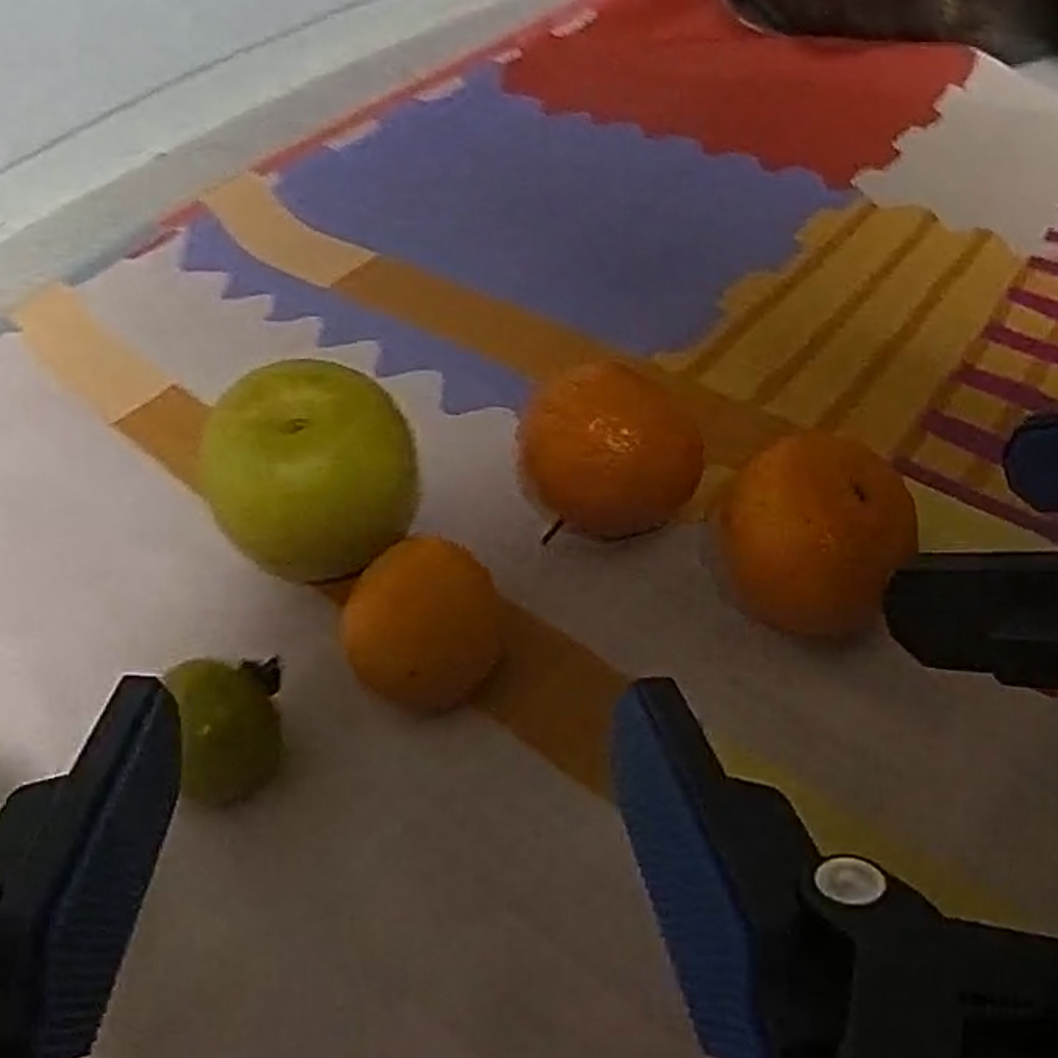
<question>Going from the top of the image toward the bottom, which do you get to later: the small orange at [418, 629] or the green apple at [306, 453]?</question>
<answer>The small orange</answer>
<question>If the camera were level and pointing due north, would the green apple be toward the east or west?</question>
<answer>West</answer>
